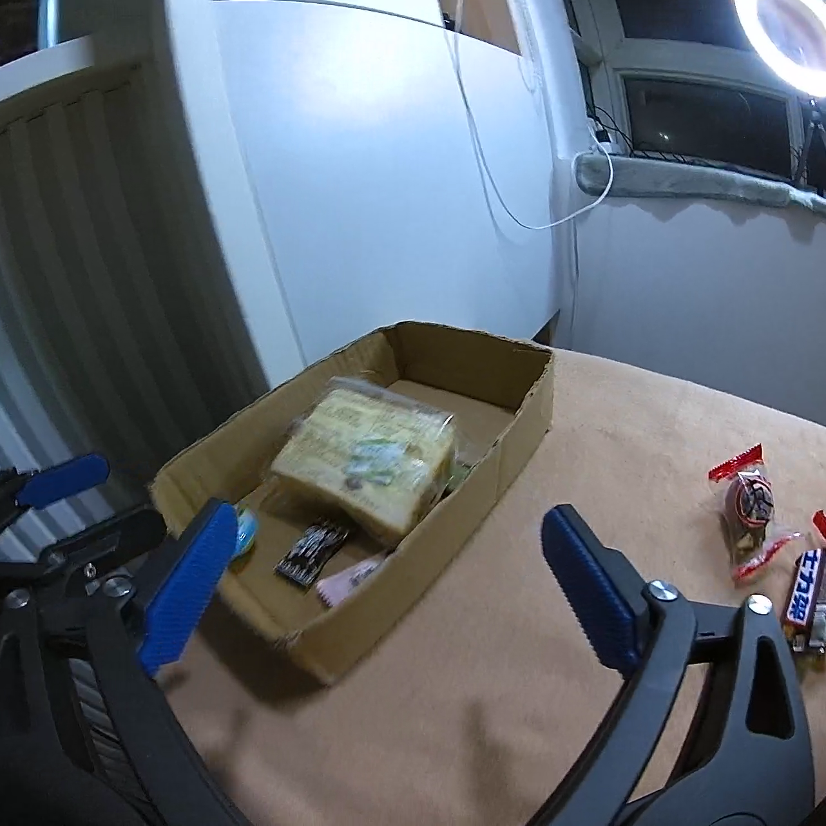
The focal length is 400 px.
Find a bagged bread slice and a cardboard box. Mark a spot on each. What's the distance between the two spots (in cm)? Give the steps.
Bagged bread slice: at (371, 451), depth ≈ 24.0 cm
Cardboard box: at (497, 382), depth ≈ 31.7 cm
Offset across the image ≈ 10.9 cm
Depth offset = 31.7 − 24.0 = 7.7 cm
Total distance = √(offset across the image² + depth offset²) = √(10.9² + 7.7²) = 13.3 cm
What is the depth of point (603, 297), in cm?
69.5
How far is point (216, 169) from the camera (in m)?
0.22
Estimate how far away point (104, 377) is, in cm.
30.9
